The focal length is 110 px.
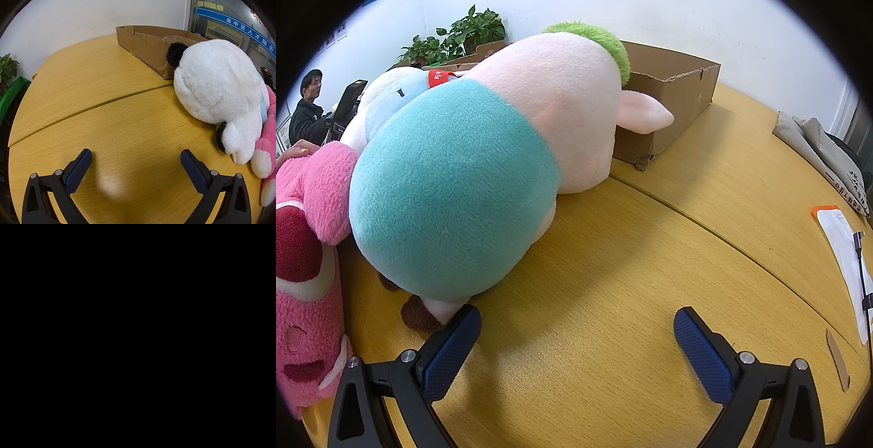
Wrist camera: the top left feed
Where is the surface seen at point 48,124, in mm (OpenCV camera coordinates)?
(-161, 12, 144)

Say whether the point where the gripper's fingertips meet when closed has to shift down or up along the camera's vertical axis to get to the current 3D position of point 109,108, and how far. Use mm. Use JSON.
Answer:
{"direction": "up", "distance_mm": 50}

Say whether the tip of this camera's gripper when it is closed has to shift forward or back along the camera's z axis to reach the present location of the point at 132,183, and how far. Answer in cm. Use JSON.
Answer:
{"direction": "back", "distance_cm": 2.6}

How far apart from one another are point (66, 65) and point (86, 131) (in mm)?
313

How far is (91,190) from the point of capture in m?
0.095

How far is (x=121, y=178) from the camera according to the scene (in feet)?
0.352

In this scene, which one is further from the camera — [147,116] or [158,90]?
[158,90]

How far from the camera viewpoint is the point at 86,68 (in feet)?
0.831

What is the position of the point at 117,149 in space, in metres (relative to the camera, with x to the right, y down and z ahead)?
(-0.023, 0.040, 0.129)

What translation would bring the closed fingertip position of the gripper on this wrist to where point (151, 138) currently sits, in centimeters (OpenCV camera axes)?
(2.0, -0.7, 0.8)

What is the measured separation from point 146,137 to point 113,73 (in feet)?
0.567

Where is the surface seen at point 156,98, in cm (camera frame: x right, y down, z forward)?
(3.5, -3.5, 18.1)

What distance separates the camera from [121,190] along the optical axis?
0.099m

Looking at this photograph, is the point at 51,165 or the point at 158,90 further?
the point at 158,90

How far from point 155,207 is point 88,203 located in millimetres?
77

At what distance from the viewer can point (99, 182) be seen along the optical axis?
102 millimetres

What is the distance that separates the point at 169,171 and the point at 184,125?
73 millimetres

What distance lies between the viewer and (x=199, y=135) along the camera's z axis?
0.457ft

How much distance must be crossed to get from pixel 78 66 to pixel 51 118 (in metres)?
0.202

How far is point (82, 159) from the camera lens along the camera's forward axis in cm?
8.2

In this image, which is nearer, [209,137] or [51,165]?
[51,165]

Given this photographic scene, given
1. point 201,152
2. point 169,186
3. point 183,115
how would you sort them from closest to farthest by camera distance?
point 169,186
point 201,152
point 183,115

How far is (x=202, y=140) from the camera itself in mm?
134

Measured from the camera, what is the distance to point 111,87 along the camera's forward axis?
0.649 feet

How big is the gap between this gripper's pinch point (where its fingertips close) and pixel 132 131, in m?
0.022

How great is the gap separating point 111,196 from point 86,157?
5.5 centimetres

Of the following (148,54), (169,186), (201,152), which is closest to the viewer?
(169,186)
